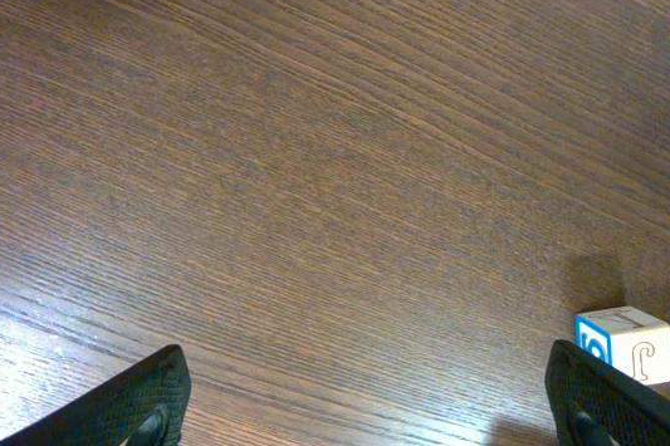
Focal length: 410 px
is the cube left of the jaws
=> no
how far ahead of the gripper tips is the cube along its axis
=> Roughly 7.8 centimeters ahead of the tips.
